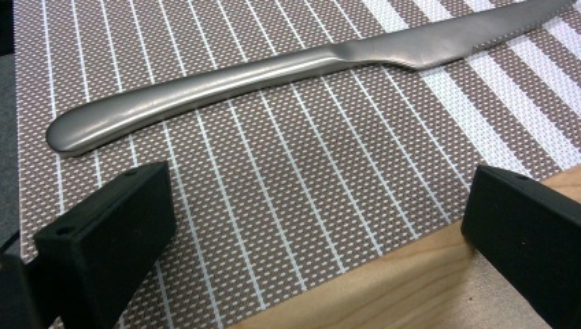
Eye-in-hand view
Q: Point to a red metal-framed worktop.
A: Not in this picture
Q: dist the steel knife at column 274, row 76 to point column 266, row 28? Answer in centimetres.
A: ~3.3 centimeters
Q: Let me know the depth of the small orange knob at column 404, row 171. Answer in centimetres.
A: Not in frame
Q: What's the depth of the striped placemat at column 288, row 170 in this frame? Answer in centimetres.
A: ~10.4 centimeters
